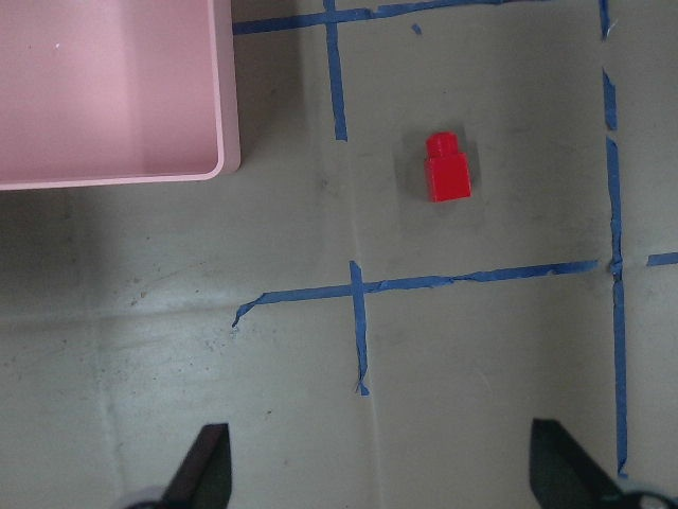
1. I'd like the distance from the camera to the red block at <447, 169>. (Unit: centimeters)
40.7 cm.
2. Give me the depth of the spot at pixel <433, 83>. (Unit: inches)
16.9 in.
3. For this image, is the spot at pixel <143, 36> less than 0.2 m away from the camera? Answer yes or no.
No.
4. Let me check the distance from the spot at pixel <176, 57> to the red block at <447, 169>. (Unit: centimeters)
25.1 cm.
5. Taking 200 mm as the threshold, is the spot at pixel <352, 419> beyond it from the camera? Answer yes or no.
Yes.
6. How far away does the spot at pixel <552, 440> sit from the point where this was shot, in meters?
0.131 m.
